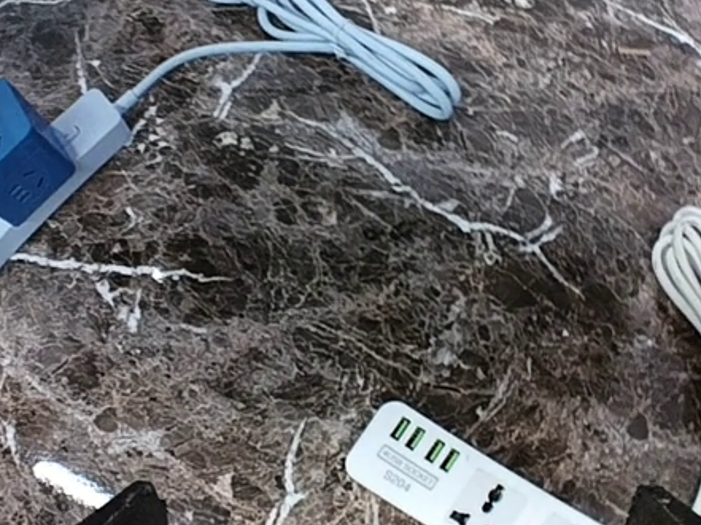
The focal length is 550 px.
Input: Approaching the blue cube socket at x=7, y=156 to sweep it apart from the white power strip at x=409, y=460: come at it from the right or left, in camera terms?
Options: left | right
Output: right
Input: If the blue cube socket at x=7, y=156 rolls and bumps the white power strip at x=409, y=460, does the white power strip at x=409, y=460 get pushed left or right as the camera sees it?
Options: left | right
Output: right
Input: Suppose the image is a map with north at the bottom. Is the white power strip at x=409, y=460 north of the blue cube socket at x=7, y=156?
Options: no | yes
Output: yes
